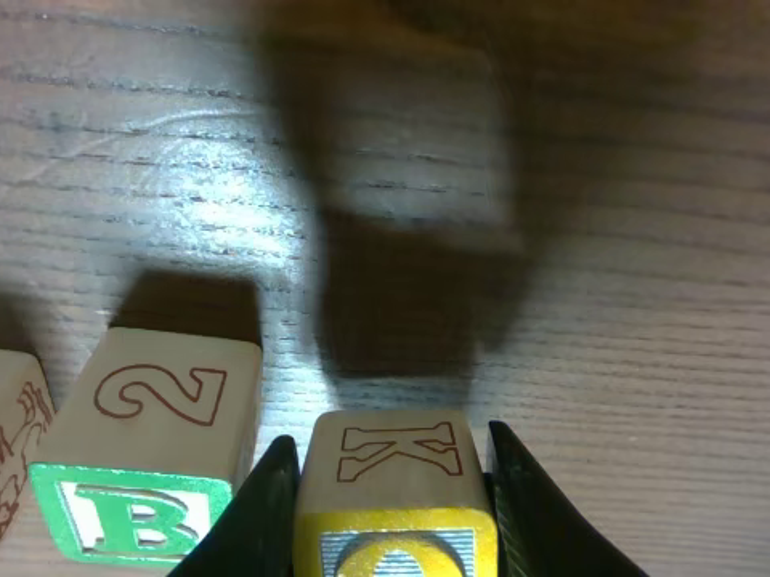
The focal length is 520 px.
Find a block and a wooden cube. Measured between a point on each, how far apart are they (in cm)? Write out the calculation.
Block: pixel (393, 515), depth ≈ 7.6 cm
Wooden cube: pixel (141, 467), depth ≈ 8.0 cm
Offset across the image ≈ 3.9 cm
Depth offset = 8.0 - 7.6 = 0.4 cm
Distance = √(offset across the image² + depth offset²) = √(3.9² + 0.4²) = 3.9 cm
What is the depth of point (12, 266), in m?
0.092
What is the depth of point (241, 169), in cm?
8.1
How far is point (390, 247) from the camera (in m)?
0.090
